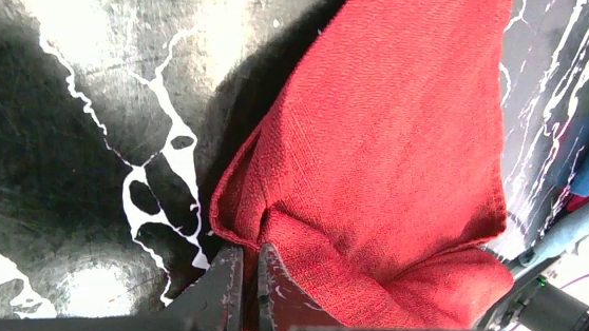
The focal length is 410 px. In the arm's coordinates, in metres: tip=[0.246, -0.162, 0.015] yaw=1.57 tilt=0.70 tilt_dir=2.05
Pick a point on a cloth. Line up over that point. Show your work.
Cloth: pixel (366, 174)
Going straight down, the gripper lands at: (253, 250)
Offset right in the picture ≈ 0.064 m
Offset up in the picture ≈ 0.008 m
Picture right, in the arm's axes = (cos(yaw), sin(yaw)) = (cos(1.57), sin(1.57)) = (0.001, 1.000)
Picture up, in the arm's axes = (-sin(yaw), cos(yaw)) = (-1.000, 0.001)
Move = offset right × picture right + offset up × picture up = 0.064 × (0.001, 1.000) + 0.008 × (-1.000, 0.001) = (-0.008, 0.064) m
Target = tip + move = (0.246, -0.162) + (-0.008, 0.064) = (0.238, -0.098) m
Length of the move = √((-0.008)² + 0.064²) = 0.064 m
Lined up to begin with (within 0.02 m)? 0.064 ≥ 0.02, so no
